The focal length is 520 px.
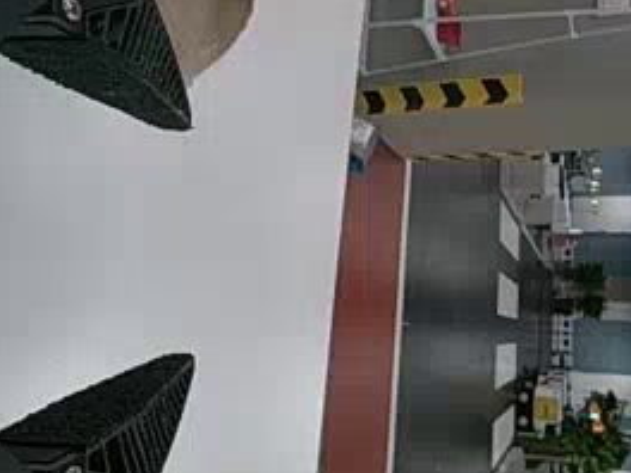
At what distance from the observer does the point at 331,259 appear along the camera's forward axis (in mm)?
554

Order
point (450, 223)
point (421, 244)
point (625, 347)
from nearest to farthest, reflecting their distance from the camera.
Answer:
point (421, 244), point (450, 223), point (625, 347)

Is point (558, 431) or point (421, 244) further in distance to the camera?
point (558, 431)

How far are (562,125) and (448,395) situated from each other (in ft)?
8.536

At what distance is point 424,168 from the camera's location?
3555 millimetres

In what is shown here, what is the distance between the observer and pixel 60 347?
0.293 m

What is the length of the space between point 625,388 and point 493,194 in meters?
9.708

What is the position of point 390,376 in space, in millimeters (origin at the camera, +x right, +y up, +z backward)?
(442, -811, -2975)

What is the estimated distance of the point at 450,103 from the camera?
2269 millimetres

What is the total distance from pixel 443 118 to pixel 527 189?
15.480 feet

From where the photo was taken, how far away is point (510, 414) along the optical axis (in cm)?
742.0

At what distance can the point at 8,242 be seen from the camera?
0.272 m

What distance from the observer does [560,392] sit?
25.588 feet

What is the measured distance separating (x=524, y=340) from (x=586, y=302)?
5.544 metres

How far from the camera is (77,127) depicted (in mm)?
303

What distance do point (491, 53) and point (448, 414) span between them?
305.0cm

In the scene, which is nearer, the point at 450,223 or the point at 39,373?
the point at 39,373

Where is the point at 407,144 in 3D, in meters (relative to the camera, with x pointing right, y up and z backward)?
(0.513, 0.508, -2.824)

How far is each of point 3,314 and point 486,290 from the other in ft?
19.267

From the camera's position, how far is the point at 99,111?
1.031 ft

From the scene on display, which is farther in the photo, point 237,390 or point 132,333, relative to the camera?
point 237,390

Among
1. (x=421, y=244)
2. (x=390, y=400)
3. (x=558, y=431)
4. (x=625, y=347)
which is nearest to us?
(x=390, y=400)

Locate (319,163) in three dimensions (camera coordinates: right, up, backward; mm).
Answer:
(6, 75, -536)
